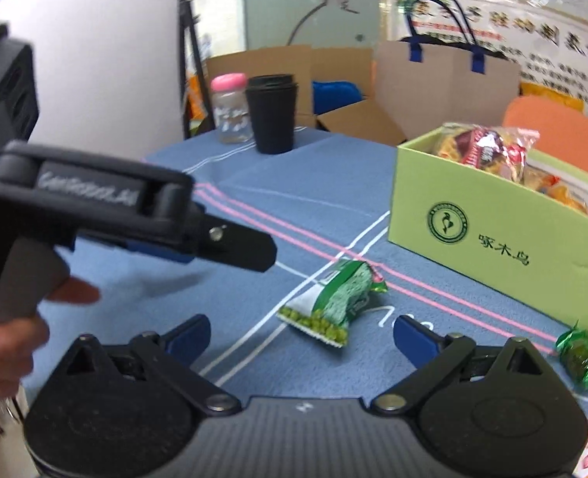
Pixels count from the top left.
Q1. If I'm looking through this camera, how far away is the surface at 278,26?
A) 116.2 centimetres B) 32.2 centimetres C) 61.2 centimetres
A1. A) 116.2 centimetres

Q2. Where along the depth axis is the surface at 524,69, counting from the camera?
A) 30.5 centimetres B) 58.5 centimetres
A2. B) 58.5 centimetres

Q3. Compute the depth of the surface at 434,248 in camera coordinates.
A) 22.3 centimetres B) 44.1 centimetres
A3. A) 22.3 centimetres

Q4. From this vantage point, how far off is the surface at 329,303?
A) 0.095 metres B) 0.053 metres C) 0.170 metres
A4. C) 0.170 metres

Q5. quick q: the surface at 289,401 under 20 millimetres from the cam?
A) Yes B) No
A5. B) No

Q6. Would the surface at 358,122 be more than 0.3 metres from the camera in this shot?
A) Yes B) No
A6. A) Yes

